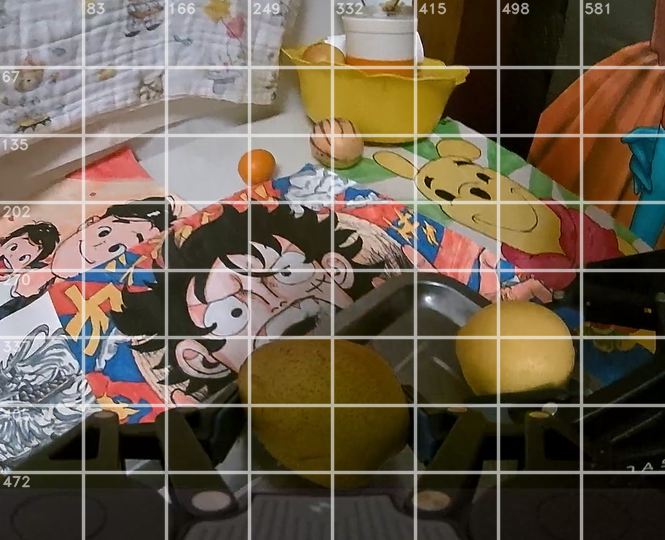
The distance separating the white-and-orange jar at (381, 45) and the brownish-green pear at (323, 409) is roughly 377 mm.
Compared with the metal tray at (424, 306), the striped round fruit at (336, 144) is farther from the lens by 109 mm.
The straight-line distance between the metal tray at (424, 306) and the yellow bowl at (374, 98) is 235 mm.
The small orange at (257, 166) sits 324 mm from the camera.
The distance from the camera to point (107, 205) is 306 mm.
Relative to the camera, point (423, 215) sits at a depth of 294 mm.
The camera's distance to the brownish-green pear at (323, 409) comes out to 110 mm.
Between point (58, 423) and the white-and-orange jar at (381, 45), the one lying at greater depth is the white-and-orange jar at (381, 45).
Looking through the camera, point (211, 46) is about 324 mm away.
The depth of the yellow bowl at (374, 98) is 357 mm.
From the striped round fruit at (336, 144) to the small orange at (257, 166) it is 78 mm.
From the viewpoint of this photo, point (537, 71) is 536 mm away.
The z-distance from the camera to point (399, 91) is 347 mm.
